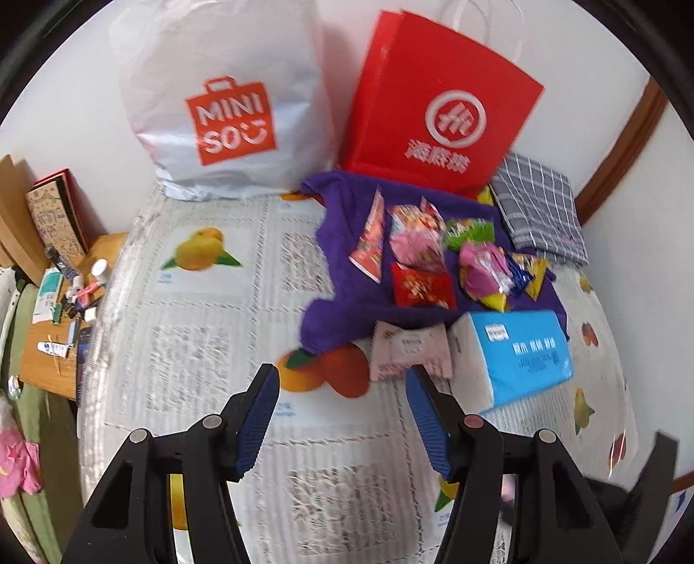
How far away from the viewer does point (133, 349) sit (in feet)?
0.613

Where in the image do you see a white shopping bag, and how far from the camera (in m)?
(226,104), 0.197 m

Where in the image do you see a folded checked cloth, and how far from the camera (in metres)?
(538, 213), 0.390 metres

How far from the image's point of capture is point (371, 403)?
216 mm

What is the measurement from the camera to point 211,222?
11.09 inches

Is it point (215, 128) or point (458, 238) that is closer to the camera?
point (215, 128)

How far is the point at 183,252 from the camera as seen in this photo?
9.82 inches

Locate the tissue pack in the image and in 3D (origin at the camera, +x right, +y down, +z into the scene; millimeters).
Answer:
(516, 356), at (157, 50, 200)

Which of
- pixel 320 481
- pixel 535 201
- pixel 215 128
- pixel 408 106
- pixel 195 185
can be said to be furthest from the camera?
pixel 535 201

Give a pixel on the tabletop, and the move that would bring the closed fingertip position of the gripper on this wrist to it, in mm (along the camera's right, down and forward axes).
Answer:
(208, 347), offset (-116, 5, 77)

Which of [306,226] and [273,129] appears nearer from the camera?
[273,129]

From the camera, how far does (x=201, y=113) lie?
19.9 centimetres

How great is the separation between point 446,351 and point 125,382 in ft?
0.980

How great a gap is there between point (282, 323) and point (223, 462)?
180mm

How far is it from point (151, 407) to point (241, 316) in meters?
0.120

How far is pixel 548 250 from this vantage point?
373 millimetres

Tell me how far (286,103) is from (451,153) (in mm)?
230

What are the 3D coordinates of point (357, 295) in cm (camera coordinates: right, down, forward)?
(1.2, -0.5, 22.7)

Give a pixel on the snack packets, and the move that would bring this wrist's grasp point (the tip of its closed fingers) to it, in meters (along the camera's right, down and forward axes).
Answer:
(438, 256), offset (0.097, -0.080, 0.125)

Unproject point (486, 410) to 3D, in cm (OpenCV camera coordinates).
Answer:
(12.2, 9.3, 18.9)

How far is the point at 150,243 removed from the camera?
0.248 metres

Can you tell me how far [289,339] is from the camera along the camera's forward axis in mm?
231

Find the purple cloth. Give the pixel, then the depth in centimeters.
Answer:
[343, 304], 22.0 centimeters
